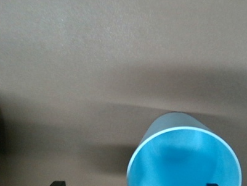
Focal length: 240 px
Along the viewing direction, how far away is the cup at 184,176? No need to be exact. approximately 21 cm
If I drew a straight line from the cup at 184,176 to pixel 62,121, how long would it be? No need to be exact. approximately 13 cm
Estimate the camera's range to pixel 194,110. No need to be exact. approximately 23 cm
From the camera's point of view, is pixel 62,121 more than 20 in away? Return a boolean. false
